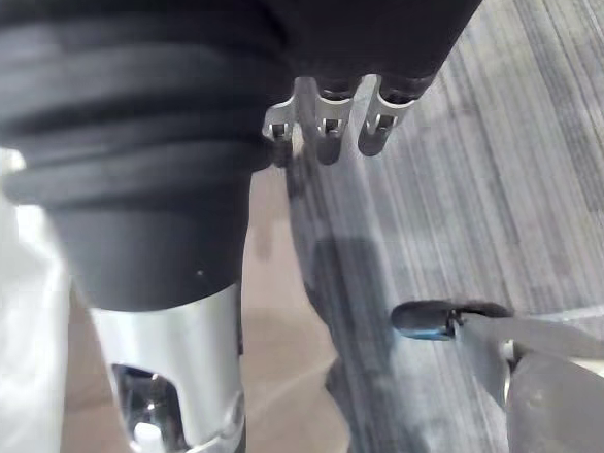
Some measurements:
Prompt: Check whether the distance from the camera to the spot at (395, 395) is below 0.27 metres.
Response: nope

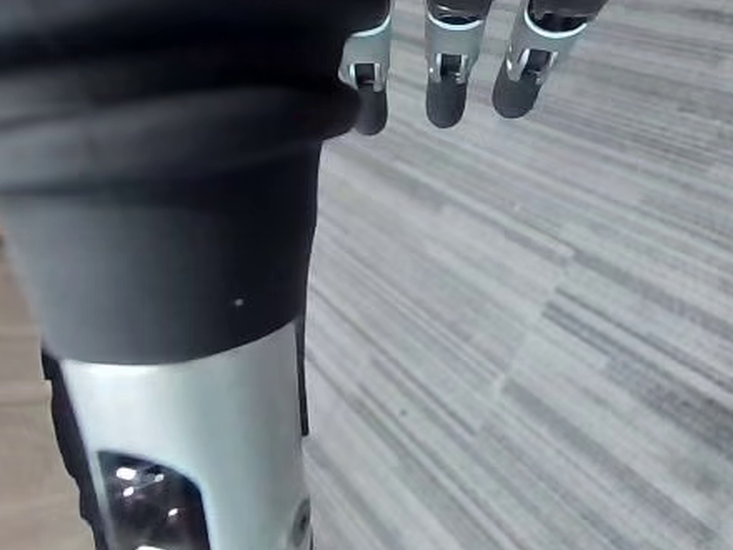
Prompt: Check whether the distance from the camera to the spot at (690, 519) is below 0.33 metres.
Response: nope

